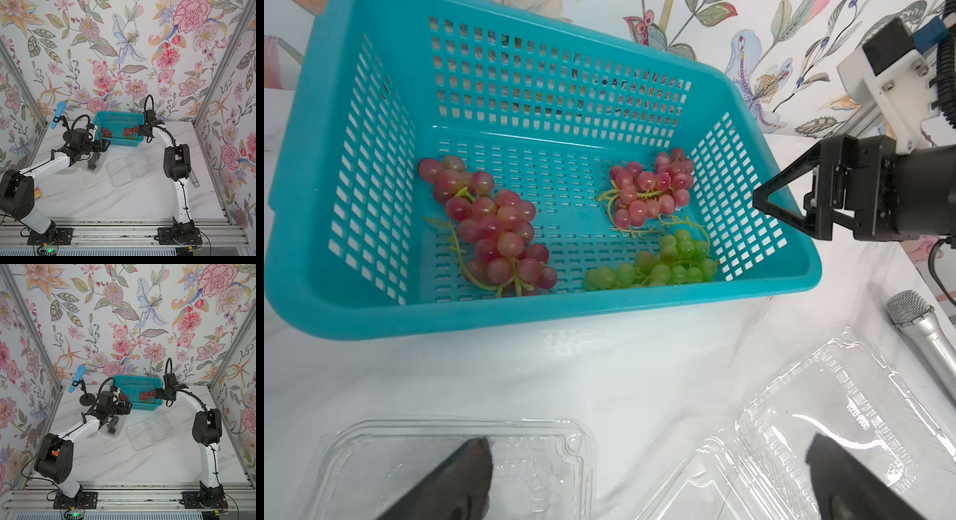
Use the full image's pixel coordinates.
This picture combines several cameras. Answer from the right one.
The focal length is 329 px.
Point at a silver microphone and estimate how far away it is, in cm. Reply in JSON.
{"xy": [953, 381], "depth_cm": 42.5}
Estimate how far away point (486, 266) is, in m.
0.250
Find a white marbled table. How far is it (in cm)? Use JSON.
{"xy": [644, 371], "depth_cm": 29.1}
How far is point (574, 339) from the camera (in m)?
0.280
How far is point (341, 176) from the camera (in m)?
0.181
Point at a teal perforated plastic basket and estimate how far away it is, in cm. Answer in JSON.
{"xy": [541, 310], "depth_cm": 17.5}
